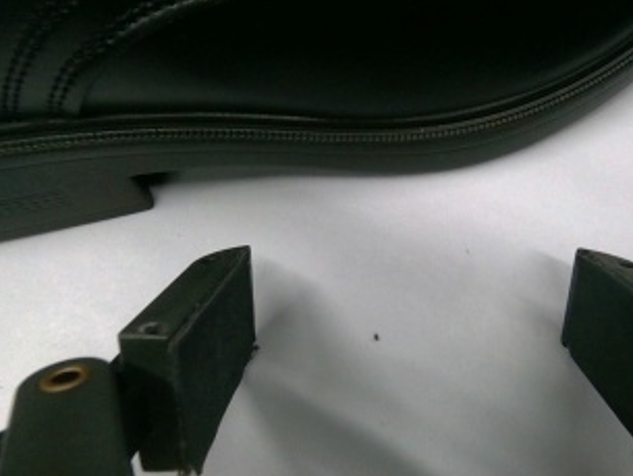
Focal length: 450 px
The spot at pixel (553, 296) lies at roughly 95 millimeters from the camera.
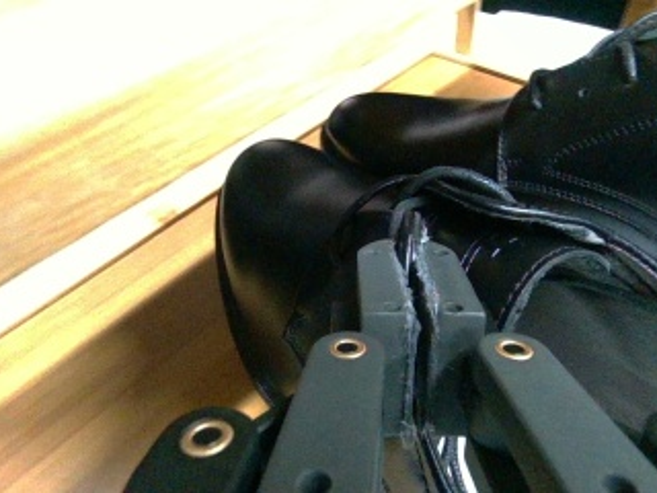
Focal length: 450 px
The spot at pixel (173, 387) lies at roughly 229 millimeters from the camera.
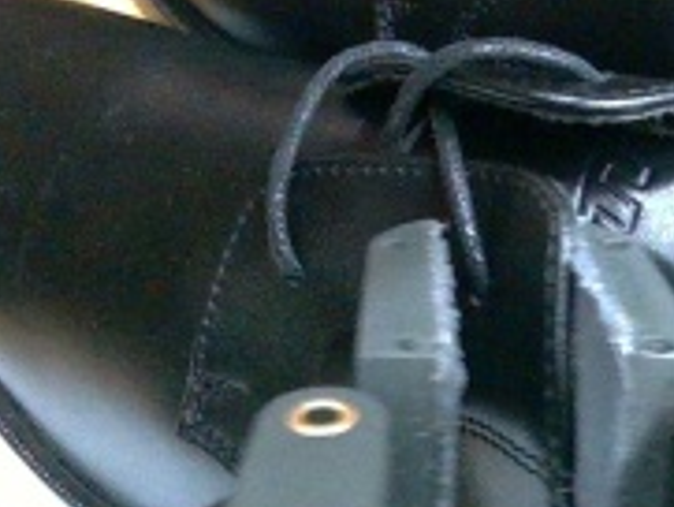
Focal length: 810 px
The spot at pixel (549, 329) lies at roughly 96 millimeters from the camera.
